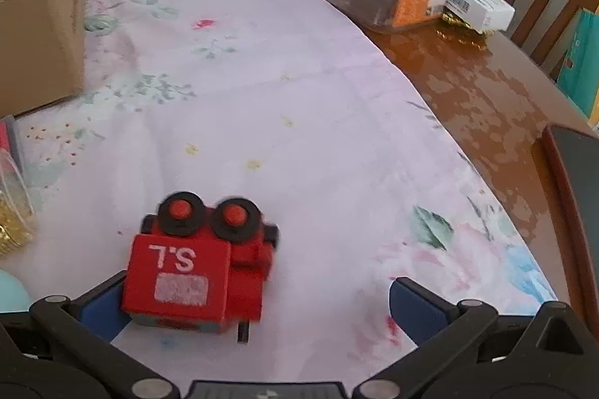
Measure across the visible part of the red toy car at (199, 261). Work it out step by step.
True size ≈ 4.9 cm
Endpoints: (132, 248), (267, 276)
Size in the image = √((267 − 132)² + (276 − 248)²) = 138 px
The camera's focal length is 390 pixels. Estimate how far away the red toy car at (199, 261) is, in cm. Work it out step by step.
Depth = focal length × true size / size in the image = 390 × 4.9 / 138 = 13.8 cm
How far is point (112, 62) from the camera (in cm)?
23.4
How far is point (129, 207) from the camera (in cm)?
17.1
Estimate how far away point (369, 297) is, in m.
0.153
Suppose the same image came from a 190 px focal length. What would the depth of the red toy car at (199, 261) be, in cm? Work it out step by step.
Depth = focal length × true size / size in the image = 190 × 4.9 / 138 = 6.7 cm
